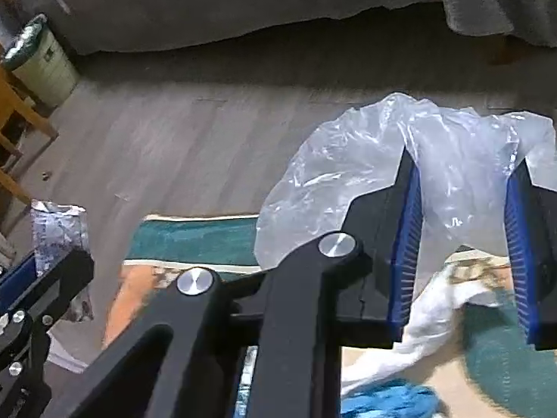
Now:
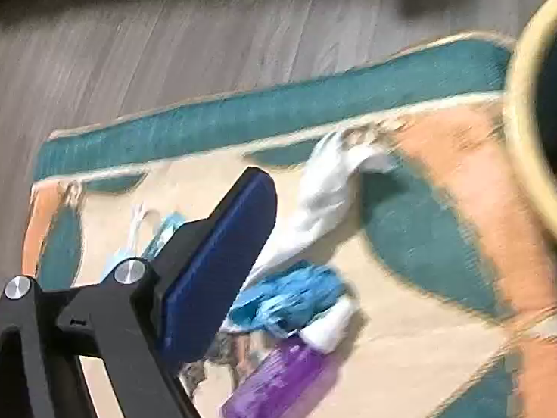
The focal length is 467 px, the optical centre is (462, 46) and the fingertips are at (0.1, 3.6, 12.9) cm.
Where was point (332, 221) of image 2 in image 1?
[434, 346]
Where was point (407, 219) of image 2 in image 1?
[506, 350]
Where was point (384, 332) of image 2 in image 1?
out of view
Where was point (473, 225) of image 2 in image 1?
out of view
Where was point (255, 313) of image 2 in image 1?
out of view
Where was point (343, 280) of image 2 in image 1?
[438, 400]
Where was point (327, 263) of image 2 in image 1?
[424, 382]
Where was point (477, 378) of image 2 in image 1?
out of view
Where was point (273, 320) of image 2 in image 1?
out of view
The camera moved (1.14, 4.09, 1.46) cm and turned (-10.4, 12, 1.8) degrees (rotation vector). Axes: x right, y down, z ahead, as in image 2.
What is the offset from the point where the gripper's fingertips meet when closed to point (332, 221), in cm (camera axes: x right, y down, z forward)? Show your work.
In image 1: (434, 346)
Lens distortion: too large to triangulate
Depth by eye ≈ 27.7 cm
Right of the camera ≈ -8.3 cm
Down from the camera ≈ 11.3 cm
Offset = (right, down, depth) − fingertips = (-8.3, 11.3, 27.7) − (0.1, 3.6, 12.9) = (-8.4, 7.7, 14.8) cm
Between the fingers? no
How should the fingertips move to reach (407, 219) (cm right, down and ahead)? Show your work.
In image 1: (506, 350)
Lens distortion: too large to triangulate
Depth by eye ≈ 28.3 cm
Right of the camera ≈ -3.5 cm
Down from the camera ≈ 11.1 cm
Offset = (right, down, depth) − fingertips = (-3.5, 11.1, 28.3) − (0.1, 3.6, 12.9) = (-3.6, 7.5, 15.4) cm
Between the fingers? no
